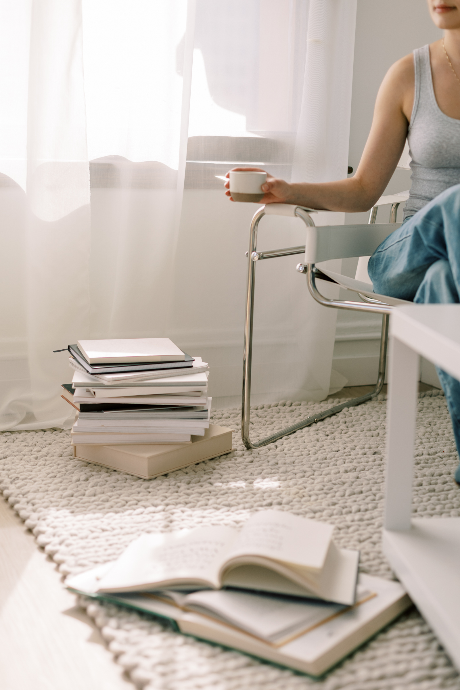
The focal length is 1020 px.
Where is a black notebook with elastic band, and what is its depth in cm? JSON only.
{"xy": [127, 366], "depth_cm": 224.6}
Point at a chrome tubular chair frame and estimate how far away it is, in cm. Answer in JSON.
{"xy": [324, 302], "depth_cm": 225.0}
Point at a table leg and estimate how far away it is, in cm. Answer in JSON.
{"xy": [400, 434], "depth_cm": 171.3}
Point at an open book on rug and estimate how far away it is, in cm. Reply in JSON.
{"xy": [267, 618], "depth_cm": 157.5}
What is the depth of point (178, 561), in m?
1.69
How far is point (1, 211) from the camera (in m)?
2.50
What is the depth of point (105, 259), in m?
2.63
